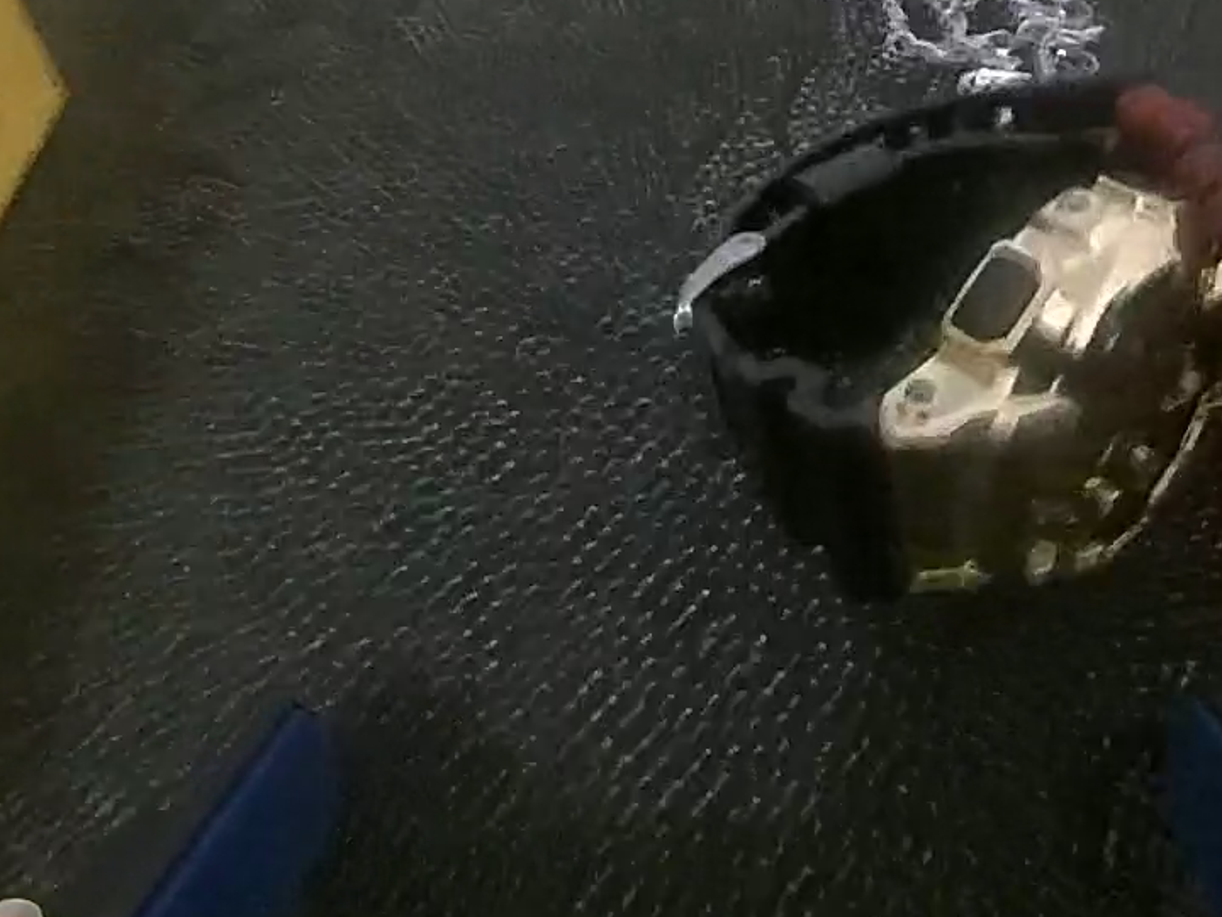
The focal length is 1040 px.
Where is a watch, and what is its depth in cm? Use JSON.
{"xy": [983, 325], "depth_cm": 9.5}
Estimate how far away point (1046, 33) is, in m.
0.18
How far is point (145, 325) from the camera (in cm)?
14.6
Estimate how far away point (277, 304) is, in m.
0.15
